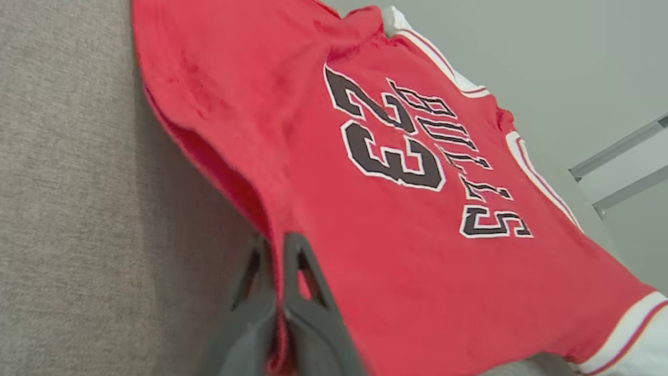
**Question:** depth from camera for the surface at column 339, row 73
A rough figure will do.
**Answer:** 29 centimeters

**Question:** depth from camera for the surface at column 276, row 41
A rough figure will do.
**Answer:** 26 centimeters

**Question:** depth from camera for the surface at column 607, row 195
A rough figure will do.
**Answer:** 122 centimeters

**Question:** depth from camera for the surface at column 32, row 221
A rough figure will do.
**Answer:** 12 centimeters

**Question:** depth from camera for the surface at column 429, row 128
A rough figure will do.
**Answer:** 33 centimeters

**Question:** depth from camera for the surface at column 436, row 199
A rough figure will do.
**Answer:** 27 centimeters

